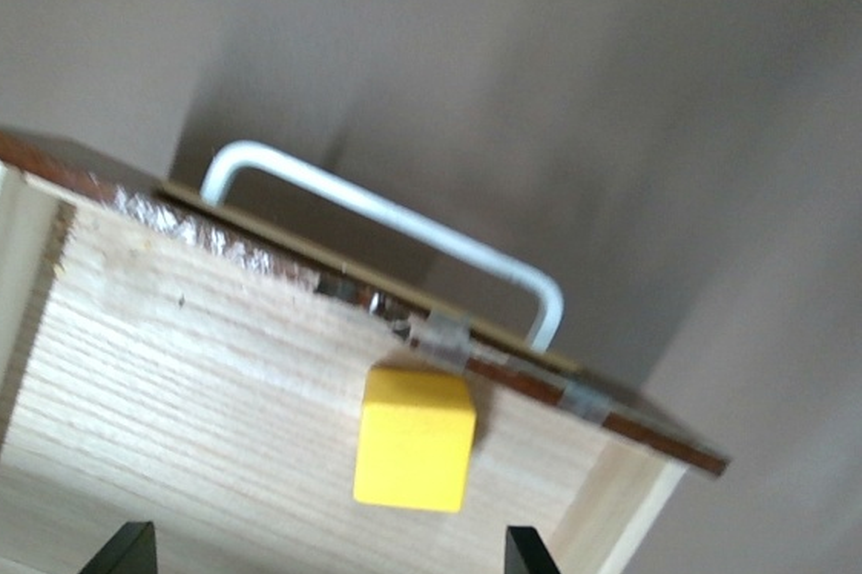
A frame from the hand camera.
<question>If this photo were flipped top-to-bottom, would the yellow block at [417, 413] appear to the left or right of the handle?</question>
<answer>right</answer>
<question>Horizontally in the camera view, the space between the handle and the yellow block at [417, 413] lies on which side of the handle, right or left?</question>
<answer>right</answer>
